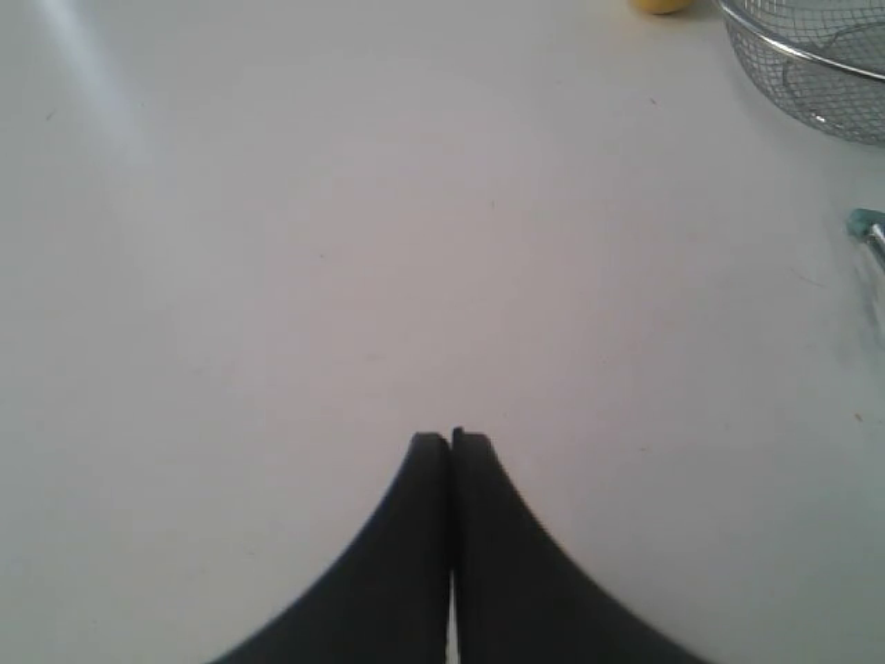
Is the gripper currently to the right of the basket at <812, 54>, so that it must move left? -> Nope.
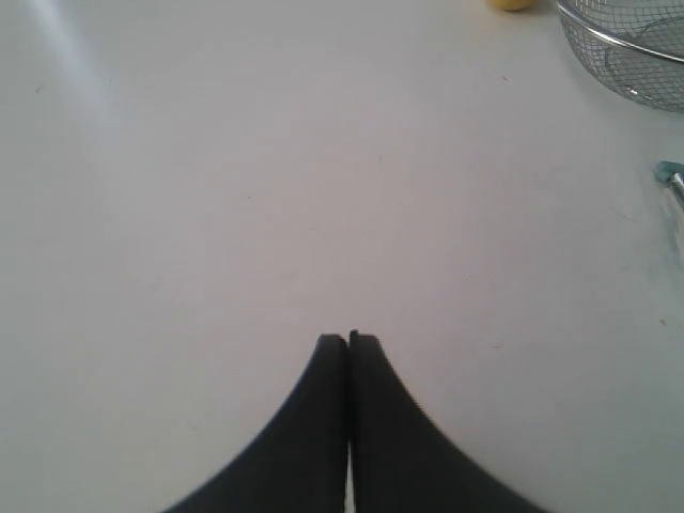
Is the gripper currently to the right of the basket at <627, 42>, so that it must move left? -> Nope.
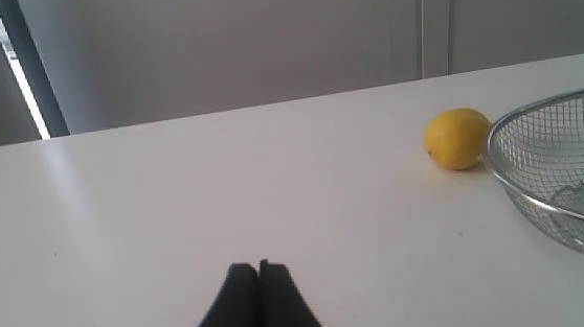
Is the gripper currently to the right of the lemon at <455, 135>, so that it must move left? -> Nope.
